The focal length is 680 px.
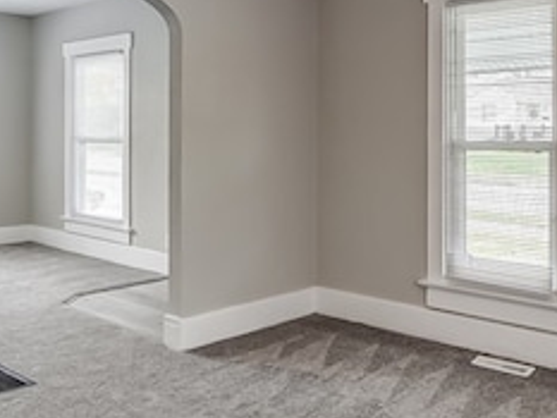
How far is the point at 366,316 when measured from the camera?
4.48 metres

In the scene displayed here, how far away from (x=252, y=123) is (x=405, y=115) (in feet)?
3.19

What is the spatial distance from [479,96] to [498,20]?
0.45 m

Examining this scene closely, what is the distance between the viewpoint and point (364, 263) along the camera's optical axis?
4506mm

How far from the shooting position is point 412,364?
371 centimetres

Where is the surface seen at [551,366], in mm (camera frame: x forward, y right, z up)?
(3522, 1448, -829)

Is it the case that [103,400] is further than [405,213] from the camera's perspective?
No

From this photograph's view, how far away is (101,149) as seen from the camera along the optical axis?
719cm

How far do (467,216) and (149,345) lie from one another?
79.2 inches

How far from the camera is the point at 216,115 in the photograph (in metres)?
4.20

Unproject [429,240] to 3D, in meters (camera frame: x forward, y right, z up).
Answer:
(4.07, 0.93, -0.18)

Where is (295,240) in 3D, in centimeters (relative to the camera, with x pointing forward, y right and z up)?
(469, 14, -20)

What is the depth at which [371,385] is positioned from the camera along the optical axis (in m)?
3.45

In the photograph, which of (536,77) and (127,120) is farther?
(127,120)

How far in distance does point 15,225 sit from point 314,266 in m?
4.51

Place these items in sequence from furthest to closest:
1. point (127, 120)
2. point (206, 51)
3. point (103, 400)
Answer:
point (127, 120) → point (206, 51) → point (103, 400)

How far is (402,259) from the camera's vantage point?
426 cm

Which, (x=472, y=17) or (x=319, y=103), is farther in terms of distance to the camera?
(x=319, y=103)

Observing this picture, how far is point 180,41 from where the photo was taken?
4027mm

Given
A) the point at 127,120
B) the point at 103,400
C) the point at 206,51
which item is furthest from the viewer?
the point at 127,120

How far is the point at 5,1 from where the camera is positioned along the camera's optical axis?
7.03 meters

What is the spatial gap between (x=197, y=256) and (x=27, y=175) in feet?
15.1

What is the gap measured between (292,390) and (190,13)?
218cm
